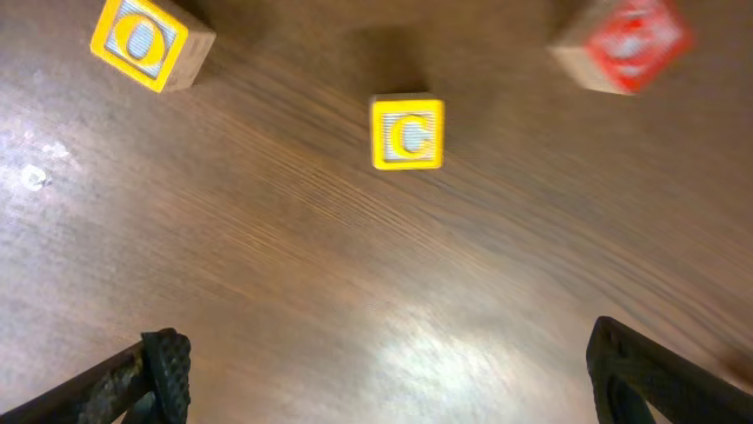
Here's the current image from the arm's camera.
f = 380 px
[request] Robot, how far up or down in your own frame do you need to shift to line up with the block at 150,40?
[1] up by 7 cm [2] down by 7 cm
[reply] [1] up by 7 cm
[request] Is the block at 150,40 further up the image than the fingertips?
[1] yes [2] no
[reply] [1] yes
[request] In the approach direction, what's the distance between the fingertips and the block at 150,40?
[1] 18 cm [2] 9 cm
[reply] [2] 9 cm
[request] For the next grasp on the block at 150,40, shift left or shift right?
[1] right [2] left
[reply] [2] left
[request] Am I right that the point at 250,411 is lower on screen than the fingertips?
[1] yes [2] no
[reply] [1] yes
